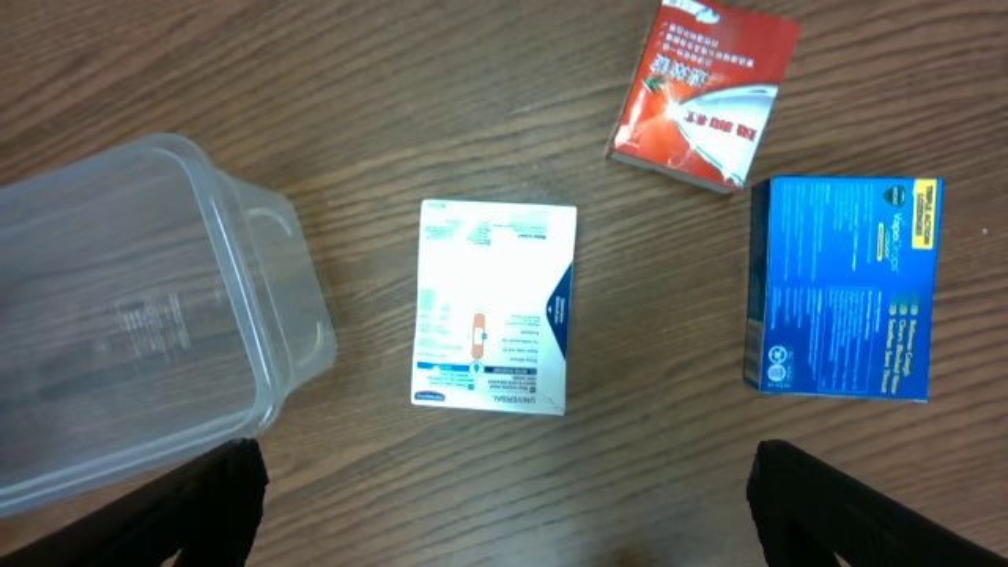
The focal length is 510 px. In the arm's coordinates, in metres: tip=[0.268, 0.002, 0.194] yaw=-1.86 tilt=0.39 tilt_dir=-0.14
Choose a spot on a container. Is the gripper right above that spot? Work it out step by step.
Container: at (166, 328)
Going straight down, the gripper lands at: (520, 333)
Offset right in the picture ≈ -0.224 m
Offset up in the picture ≈ -0.007 m
Picture right, in the arm's axes = (cos(yaw), sin(yaw)) = (cos(-1.86), sin(-1.86)) = (-0.285, -0.958)
Picture up, in the arm's axes = (-sin(yaw), cos(yaw)) = (0.958, -0.285)
Move = offset right × picture right + offset up × picture up = -0.224 × (-0.285, -0.958) + (-0.007) × (0.958, -0.285) = (0.057, 0.217) m
Goal = tip + move = (0.268, 0.002) + (0.057, 0.217) = (0.325, 0.219) m
Distance to move = √(0.057² + 0.217²) = 0.224 m
Lined up (within 0.02 m)? 0.224 ≥ 0.02, so no
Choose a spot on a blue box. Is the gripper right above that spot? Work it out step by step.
Blue box: at (844, 237)
Going straight down, the gripper lands at: (520, 333)
Offset right in the picture ≈ 0.163 m
Offset up in the picture ≈ 0.052 m
Picture right, in the arm's axes = (cos(yaw), sin(yaw)) = (cos(-1.86), sin(-1.86)) = (-0.285, -0.958)
Picture up, in the arm's axes = (-sin(yaw), cos(yaw)) = (0.958, -0.285)
Move = offset right × picture right + offset up × picture up = 0.163 × (-0.285, -0.958) + 0.052 × (0.958, -0.285) = (0.003, -0.171) m
Goal = tip + move = (0.268, 0.002) + (0.003, -0.171) = (0.271, -0.169) m
Distance to move = √(0.003² + (-0.171)²) = 0.171 m
Lined up (within 0.02 m)? 0.171 ≥ 0.02, so no
